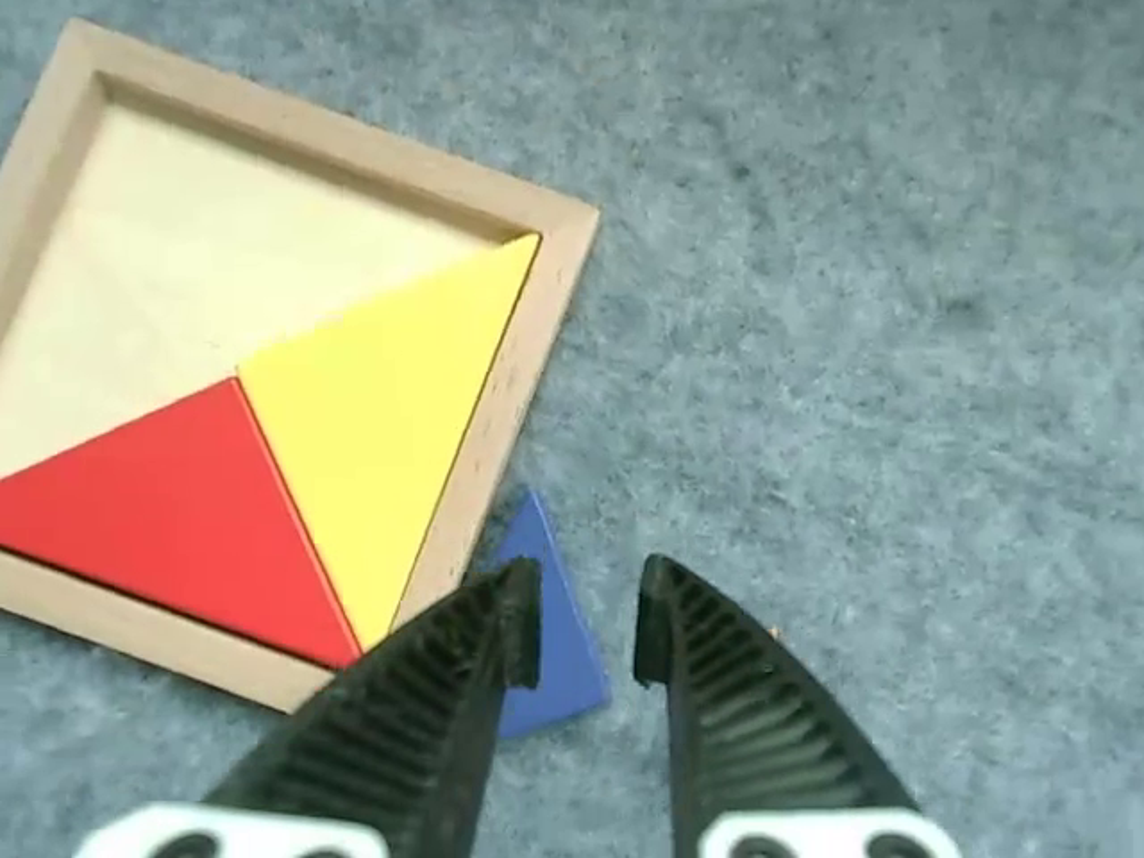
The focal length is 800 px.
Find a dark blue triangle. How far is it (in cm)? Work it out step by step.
Position in the image: (558, 617)
Endpoints: (535, 491), (554, 721)
Size in pixels = √((554 − 535)² + (721 − 491)²) = 231 px
Real size ≈ 4.7 cm
Depth = focal length × real size / size in pixels = 800 × 4.7 / 231 = 16.3 cm
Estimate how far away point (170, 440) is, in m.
0.17
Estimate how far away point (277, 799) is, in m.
0.08
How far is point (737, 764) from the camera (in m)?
0.09
